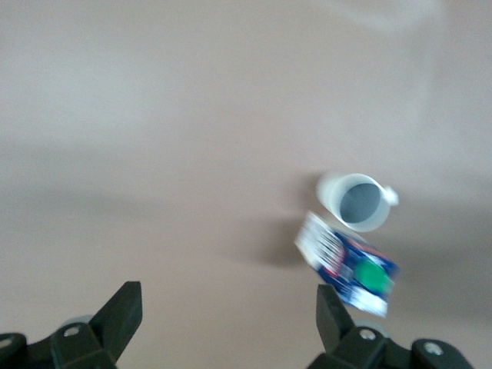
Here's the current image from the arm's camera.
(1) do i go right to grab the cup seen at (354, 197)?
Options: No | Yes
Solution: Yes
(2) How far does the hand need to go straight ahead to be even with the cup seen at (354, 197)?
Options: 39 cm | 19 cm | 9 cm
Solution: 39 cm
